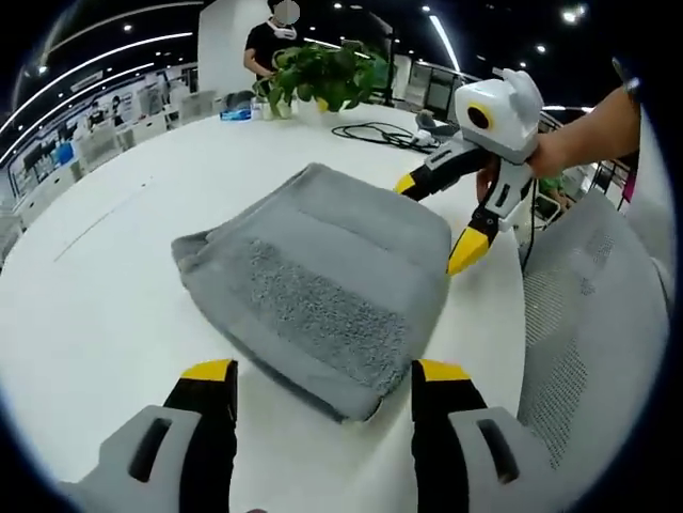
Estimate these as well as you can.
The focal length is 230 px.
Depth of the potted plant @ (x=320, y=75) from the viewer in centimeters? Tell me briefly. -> About 46.2 centimeters from the camera.
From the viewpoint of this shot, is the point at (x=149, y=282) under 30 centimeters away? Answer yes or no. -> Yes.
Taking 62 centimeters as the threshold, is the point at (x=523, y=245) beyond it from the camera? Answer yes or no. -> No.
